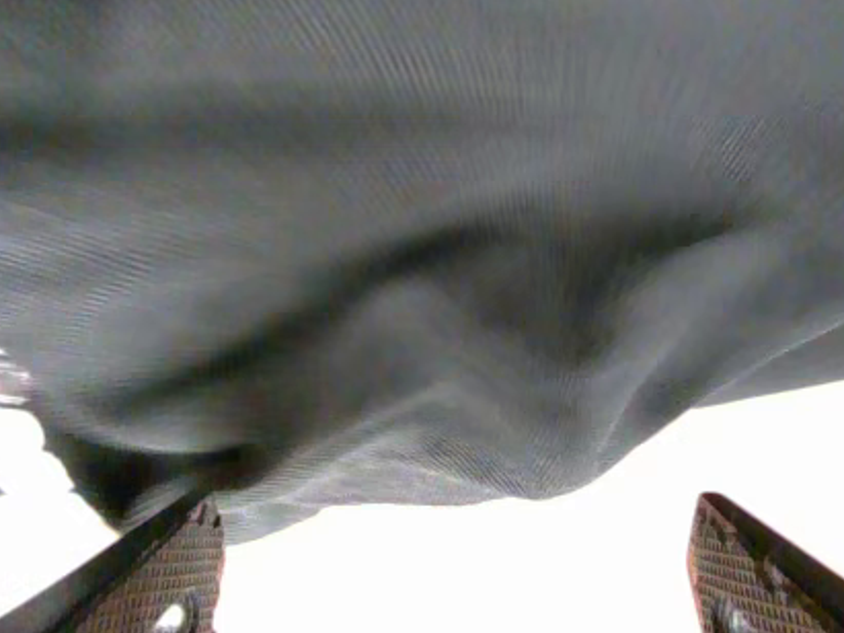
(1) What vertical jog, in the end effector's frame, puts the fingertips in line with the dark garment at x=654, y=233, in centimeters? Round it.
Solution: It's 3 cm up.
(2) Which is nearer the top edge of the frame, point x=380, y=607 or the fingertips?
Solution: The fingertips are closer to the top edge than point x=380, y=607.
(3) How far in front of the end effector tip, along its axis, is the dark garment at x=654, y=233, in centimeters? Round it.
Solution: 4 cm forward.
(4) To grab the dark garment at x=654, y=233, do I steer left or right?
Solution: Right, I think.
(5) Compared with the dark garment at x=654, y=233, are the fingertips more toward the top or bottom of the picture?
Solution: The fingertips are closer to the bottom edge than the dark garment at x=654, y=233.
